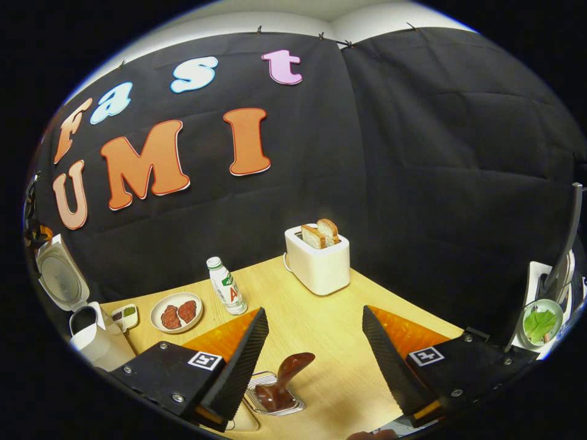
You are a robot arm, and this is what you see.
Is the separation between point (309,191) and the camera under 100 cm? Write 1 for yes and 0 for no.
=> 1
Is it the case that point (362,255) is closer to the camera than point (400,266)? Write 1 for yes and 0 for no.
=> 0
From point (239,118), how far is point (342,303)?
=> 78.3 cm
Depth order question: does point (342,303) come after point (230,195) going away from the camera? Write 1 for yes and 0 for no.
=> 0
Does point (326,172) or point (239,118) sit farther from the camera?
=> point (326,172)
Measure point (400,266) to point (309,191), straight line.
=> 59.9 cm
